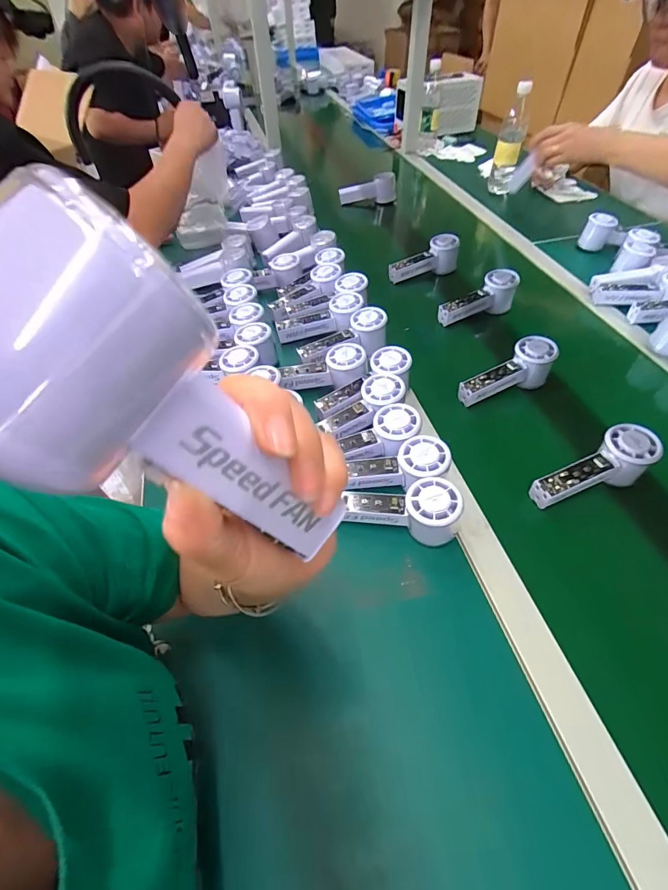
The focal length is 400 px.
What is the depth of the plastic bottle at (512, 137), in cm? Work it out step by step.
Edge pixels: (528, 80), (494, 194)
True span ≈ 30.7 cm
Span in the image = sqrt((528 - 494)^2 + (194 - 80)^2) = 119 px
Distance = focal length * true span / span in the image = 400 * 30.7 / 119 = 103.2 cm
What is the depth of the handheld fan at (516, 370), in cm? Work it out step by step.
Edge pixels: (465, 407), (554, 342)
True span ≈ 16.5 cm
Span in the image = sqrt((554 - 465)^2 + (407 - 342)^2) = 110 px
Distance = focal length * true span / span in the image = 400 * 16.5 / 110 = 60.0 cm
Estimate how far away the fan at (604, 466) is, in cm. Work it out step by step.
Edge pixels: (540, 509), (652, 431)
True span ≈ 16.4 cm
Span in the image = sqrt((652 - 540)^2 + (509 - 431)^2) = 136 px
Distance = focal length * true span / span in the image = 400 * 16.4 / 136 = 48.2 cm
